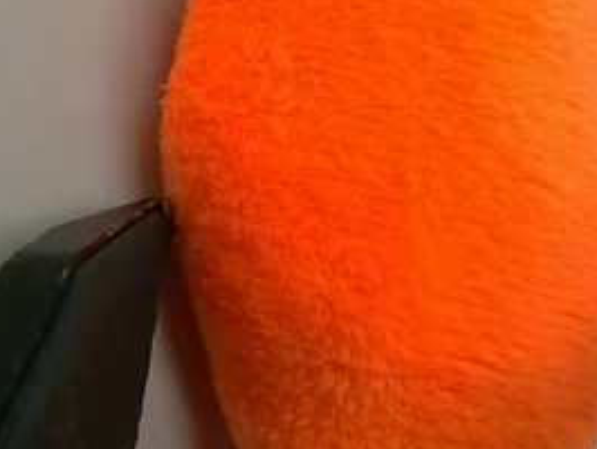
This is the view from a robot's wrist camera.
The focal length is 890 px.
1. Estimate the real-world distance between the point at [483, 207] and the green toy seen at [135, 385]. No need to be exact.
I can't answer that: there isn't a green toy in the photo.
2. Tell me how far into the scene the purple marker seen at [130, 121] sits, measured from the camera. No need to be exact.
I can't find the purple marker in this picture.
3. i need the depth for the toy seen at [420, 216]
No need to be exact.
About 94 millimetres
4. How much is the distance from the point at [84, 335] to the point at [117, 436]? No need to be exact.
About 14 millimetres
